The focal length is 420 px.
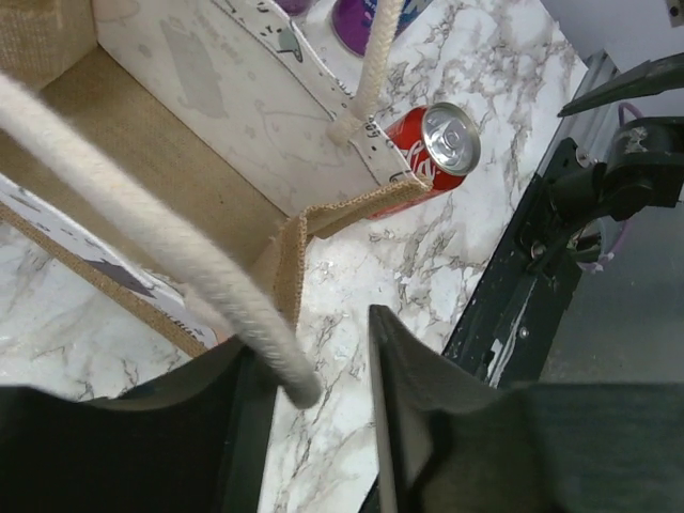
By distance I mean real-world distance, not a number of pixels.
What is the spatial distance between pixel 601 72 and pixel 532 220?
0.327m

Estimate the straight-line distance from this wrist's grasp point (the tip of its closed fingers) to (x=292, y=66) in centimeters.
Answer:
13.8

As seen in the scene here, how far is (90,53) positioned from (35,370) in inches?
8.30

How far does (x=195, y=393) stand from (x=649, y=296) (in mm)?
695

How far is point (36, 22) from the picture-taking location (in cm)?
20.5

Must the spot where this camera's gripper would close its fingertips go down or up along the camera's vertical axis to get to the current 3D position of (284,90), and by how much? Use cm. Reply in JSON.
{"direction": "up", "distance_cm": 11.4}

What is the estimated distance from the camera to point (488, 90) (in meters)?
0.504

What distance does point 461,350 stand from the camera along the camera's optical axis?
0.416m

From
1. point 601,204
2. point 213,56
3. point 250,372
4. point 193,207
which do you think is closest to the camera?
point 250,372

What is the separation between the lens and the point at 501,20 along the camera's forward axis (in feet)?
1.777

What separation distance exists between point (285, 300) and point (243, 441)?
0.323ft

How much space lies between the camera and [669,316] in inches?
22.53

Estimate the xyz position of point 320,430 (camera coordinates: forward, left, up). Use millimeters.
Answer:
(331, 21, -133)

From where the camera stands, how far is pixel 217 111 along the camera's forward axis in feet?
0.938

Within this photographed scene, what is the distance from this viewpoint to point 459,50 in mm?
489

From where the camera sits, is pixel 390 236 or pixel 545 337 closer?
pixel 390 236

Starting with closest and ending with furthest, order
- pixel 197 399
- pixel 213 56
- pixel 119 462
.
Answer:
pixel 119 462 < pixel 197 399 < pixel 213 56

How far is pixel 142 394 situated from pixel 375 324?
0.067 metres

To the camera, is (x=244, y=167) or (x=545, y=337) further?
(x=545, y=337)

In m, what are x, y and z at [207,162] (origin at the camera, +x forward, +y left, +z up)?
(0.322, 0.106, 0.076)

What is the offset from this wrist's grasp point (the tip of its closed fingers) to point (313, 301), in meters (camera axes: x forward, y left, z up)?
(0.198, 0.019, -0.014)

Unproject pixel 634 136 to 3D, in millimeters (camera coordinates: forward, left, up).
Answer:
(418, -291, 127)

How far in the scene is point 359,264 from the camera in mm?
374

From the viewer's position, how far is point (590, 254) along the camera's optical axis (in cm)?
53.8

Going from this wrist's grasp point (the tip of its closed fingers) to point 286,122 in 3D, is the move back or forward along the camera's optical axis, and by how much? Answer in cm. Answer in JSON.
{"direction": "forward", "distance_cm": 10.4}

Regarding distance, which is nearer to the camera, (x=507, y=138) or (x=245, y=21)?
(x=245, y=21)

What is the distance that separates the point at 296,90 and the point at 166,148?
0.135 m
